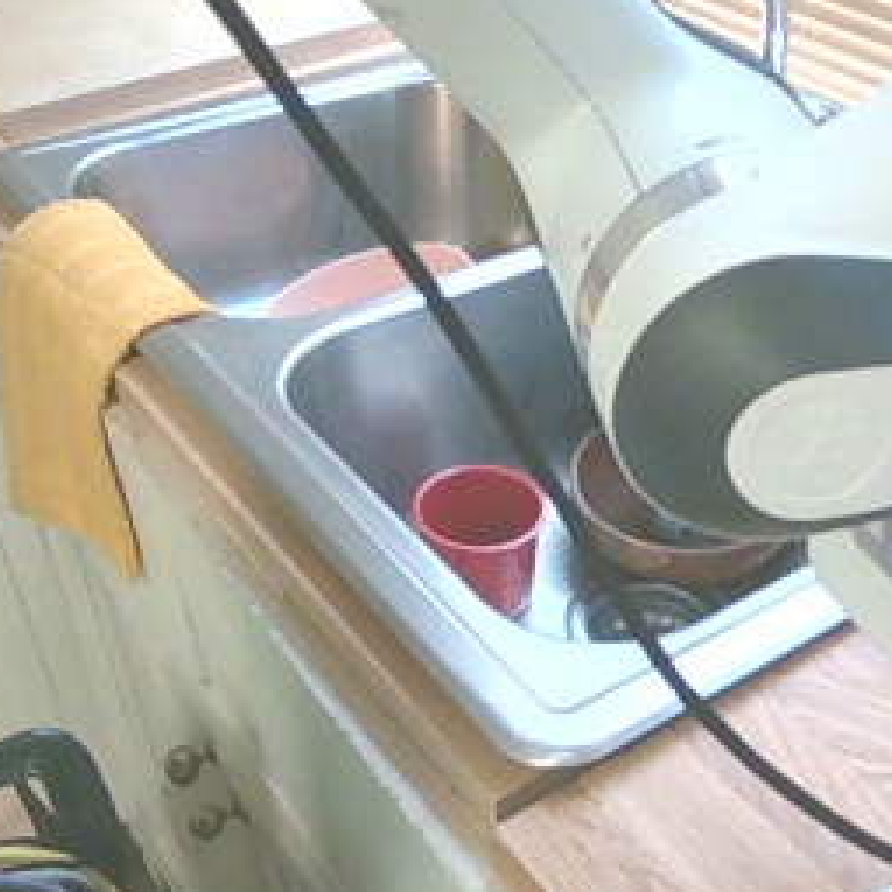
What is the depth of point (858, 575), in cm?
51.8
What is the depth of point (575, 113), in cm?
40.9
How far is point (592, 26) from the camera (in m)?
0.396
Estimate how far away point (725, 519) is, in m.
0.352
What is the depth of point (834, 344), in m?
0.320
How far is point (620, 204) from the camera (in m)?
0.371
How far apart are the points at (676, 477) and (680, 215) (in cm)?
6.6
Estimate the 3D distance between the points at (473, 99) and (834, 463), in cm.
15.7
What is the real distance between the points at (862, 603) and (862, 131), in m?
0.229
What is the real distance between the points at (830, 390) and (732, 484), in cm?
3.4
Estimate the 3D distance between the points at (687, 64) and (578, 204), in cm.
5.6
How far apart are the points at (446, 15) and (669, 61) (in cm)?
6.9
